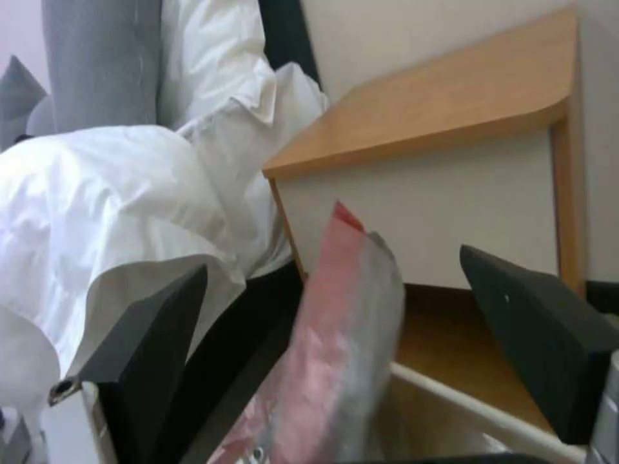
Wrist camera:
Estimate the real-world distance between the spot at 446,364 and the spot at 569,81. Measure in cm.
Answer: Just about 42.7 centimetres.
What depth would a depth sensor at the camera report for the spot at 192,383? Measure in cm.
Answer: Maybe 49.6 centimetres.
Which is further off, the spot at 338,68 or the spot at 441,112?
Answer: The spot at 338,68 is the farther one.
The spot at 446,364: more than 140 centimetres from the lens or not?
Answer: no
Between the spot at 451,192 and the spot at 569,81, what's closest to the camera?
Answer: The spot at 569,81 is the nearer one.
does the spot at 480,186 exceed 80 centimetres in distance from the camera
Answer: no
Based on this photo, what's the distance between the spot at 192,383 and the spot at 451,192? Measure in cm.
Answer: Roughly 43.3 centimetres in a straight line.
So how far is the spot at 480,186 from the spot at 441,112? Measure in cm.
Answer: Best guess: 7.7 centimetres.
